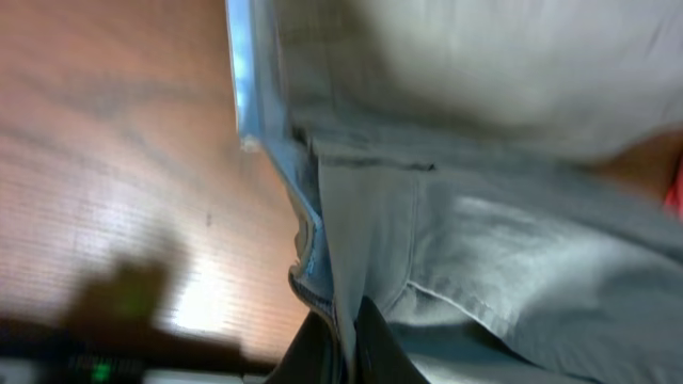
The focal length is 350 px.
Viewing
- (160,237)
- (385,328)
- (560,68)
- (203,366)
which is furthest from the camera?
(560,68)

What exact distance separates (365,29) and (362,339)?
0.265m

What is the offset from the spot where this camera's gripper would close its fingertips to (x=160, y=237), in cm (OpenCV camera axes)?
(-13.4, -0.1, 15.8)

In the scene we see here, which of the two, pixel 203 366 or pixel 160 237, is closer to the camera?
pixel 160 237

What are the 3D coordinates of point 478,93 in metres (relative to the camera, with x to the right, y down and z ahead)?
(0.129, -0.095, 0.331)

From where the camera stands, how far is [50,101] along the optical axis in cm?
21.4

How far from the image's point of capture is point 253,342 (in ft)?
0.978

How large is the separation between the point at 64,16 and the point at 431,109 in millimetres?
274

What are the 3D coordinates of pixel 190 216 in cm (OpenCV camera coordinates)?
(-11.5, 1.7, 25.9)

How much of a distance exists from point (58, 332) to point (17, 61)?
0.591 ft

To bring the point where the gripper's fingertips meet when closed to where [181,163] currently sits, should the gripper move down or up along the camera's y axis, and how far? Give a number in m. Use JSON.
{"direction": "up", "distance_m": 0.055}

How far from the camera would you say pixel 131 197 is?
242 mm

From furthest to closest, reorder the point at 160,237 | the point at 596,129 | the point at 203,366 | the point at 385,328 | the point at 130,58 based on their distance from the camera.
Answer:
the point at 596,129, the point at 203,366, the point at 160,237, the point at 130,58, the point at 385,328

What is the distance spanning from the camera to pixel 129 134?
0.766ft

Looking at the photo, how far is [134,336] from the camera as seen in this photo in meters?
0.261

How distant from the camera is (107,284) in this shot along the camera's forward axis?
0.809ft

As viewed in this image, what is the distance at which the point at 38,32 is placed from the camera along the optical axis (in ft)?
0.674

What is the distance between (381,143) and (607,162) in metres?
0.324

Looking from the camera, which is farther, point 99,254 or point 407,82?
point 407,82

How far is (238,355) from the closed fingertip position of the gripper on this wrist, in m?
0.243

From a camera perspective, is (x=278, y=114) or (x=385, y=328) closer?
(x=385, y=328)

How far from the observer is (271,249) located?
0.288m

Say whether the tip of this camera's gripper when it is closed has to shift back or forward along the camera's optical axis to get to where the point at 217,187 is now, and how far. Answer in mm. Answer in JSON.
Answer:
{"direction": "forward", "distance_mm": 167}

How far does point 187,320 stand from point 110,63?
7.63 inches

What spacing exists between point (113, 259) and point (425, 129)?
0.272 meters

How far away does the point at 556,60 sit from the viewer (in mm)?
354

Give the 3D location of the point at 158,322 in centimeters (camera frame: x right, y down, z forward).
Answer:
(-14.3, 10.0, 26.5)
